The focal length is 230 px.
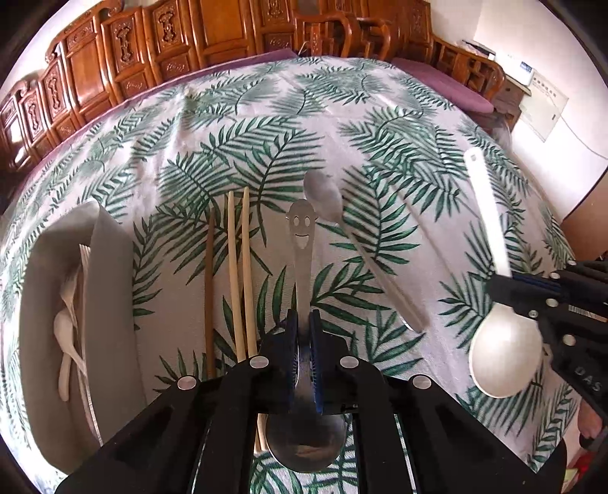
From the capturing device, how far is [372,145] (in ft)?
0.742

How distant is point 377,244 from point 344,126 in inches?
6.41

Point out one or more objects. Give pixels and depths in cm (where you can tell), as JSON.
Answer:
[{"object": "plain steel spoon", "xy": [323, 198], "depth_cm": 18.7}, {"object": "smiley spoon", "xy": [300, 243]}]

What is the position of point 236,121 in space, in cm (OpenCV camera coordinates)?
(-8.4, -17.2, 24.9)

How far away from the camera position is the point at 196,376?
124 mm

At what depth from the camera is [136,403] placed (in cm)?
9.9

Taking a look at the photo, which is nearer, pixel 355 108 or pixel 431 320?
pixel 431 320

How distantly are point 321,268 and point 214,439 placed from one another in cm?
12.7

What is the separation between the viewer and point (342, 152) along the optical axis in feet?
0.712

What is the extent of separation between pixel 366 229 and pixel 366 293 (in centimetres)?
5.2

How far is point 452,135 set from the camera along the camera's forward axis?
25.5cm

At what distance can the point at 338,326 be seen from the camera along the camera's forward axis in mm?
141

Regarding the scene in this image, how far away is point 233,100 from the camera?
0.282m

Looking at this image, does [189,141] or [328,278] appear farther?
[189,141]

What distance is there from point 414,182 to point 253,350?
7.93 inches

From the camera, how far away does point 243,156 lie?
213 mm

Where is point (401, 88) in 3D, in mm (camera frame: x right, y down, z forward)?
(186, -322, 327)

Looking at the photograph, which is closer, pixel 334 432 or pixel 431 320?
pixel 334 432
